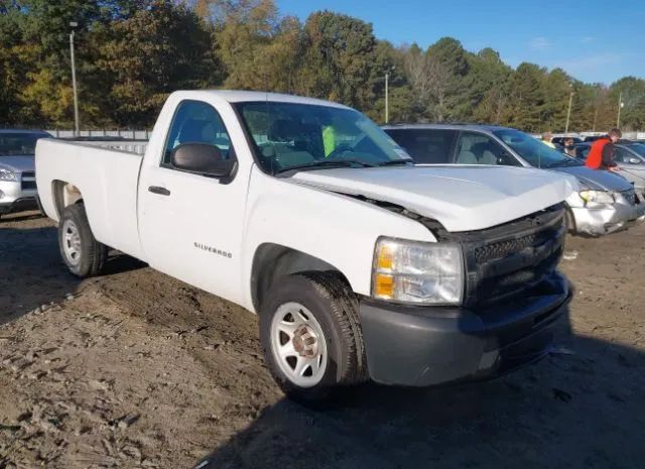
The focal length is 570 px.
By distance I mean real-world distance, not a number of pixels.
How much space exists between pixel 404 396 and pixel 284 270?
3.61 feet

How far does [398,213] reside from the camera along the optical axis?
9.77 ft

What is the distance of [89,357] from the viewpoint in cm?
405

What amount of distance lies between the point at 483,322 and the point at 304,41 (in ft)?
206

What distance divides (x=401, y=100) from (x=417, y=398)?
69864 millimetres

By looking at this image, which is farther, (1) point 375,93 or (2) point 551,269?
(1) point 375,93

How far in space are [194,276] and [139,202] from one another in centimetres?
86

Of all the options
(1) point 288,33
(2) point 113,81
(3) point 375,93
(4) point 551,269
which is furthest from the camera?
(3) point 375,93

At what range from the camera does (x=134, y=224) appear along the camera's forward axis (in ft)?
15.7

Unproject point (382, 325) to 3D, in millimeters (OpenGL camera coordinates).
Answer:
(300, -453, -2850)

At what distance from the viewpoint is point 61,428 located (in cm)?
314

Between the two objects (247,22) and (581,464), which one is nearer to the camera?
(581,464)

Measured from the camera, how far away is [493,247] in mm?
3006

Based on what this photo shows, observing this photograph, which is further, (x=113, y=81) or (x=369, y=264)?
(x=113, y=81)

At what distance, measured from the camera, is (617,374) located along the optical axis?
3.97m

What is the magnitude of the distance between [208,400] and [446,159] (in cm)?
565

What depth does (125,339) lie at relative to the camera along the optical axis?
173 inches

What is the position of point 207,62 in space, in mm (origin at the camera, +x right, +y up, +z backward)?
(-10620, 15860, -52500)

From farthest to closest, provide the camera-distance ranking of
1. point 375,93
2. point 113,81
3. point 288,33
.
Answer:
point 375,93
point 288,33
point 113,81

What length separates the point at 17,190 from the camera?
30.3 feet

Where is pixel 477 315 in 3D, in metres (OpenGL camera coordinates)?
(0.79, -0.41, -2.91)

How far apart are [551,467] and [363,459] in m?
0.95

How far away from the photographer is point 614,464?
2924 mm
